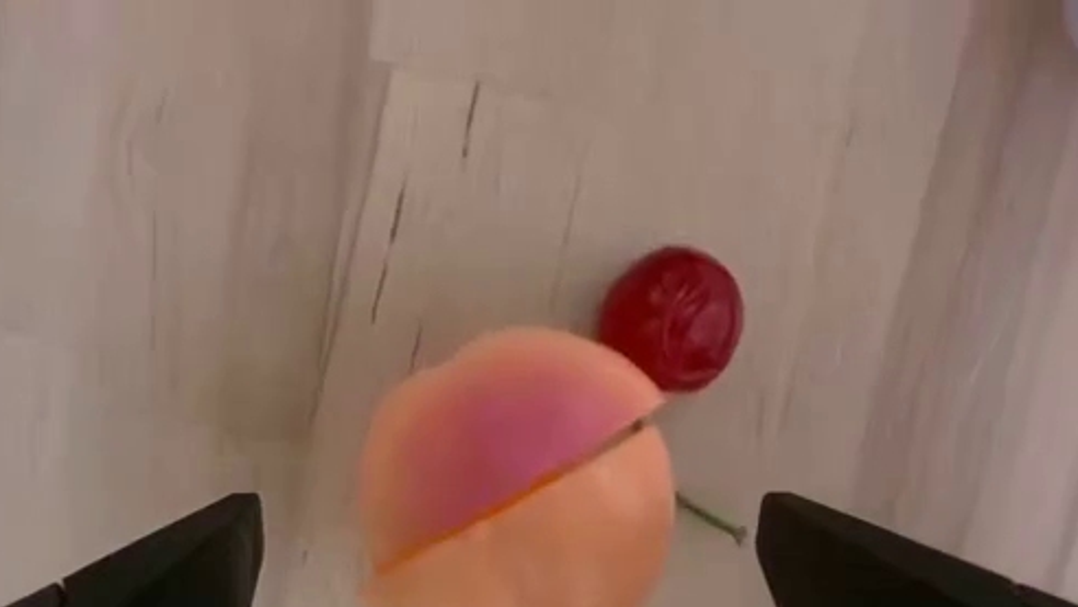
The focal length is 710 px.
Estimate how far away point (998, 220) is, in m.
0.146
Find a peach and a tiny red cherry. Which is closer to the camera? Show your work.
Peach: pixel (515, 524), depth ≈ 9.9 cm
Tiny red cherry: pixel (671, 307), depth ≈ 12.2 cm
Comparison: 9.9 < 12.2
Answer: peach
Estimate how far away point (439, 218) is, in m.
0.136
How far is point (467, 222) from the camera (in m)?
0.137
